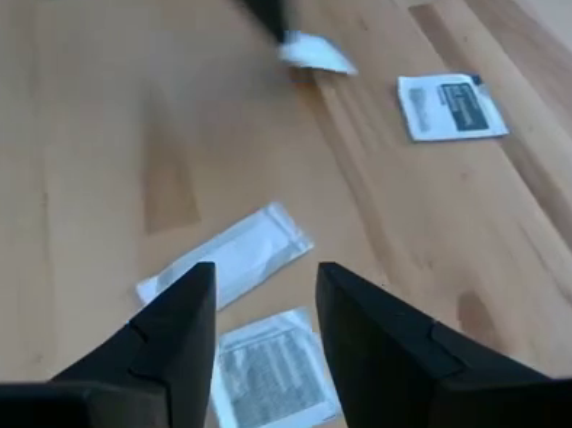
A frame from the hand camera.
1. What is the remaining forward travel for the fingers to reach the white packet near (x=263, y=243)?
12.7 cm
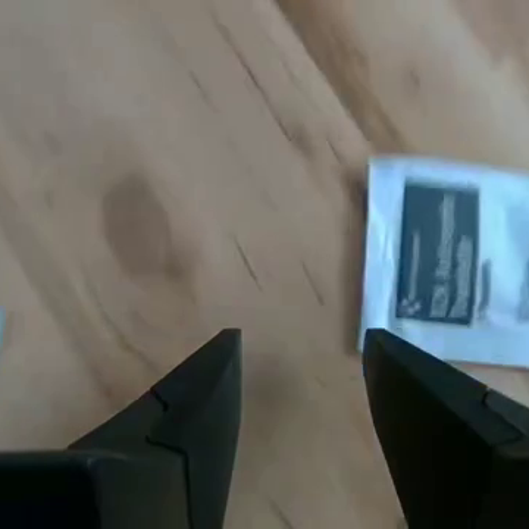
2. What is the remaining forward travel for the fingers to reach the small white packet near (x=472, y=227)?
2.8 cm
